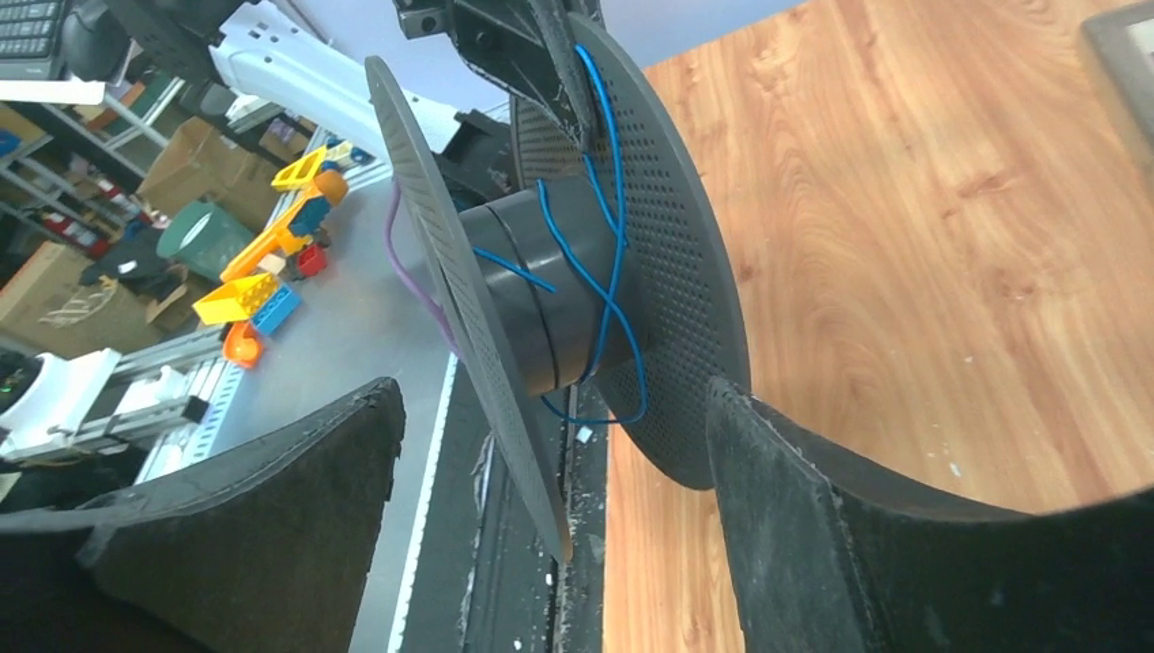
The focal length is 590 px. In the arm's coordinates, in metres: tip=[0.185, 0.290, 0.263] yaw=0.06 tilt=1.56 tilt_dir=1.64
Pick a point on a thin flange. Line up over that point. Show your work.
Thin flange: at (406, 146)
Going straight down, the gripper lands at: (547, 393)
Offset right in the picture ≈ -0.021 m
Offset up in the picture ≈ 0.055 m
Picture right, in the arm's axes = (cos(yaw), sin(yaw)) = (cos(0.06), sin(0.06)) = (0.998, 0.060)
Picture up, in the arm's axes = (-sin(yaw), cos(yaw)) = (-0.060, 0.998)
Move = offset right * picture right + offset up * picture up = -0.021 * (0.998, 0.060) + 0.055 * (-0.060, 0.998) = (-0.024, 0.054) m
New position = tip + move = (0.185, 0.290) + (-0.024, 0.054) = (0.161, 0.344) m
Length of the move = sqrt((-0.024)^2 + 0.054^2) = 0.059 m
Lined up before the move (within 0.02 m)? 0.059 >= 0.02, so no
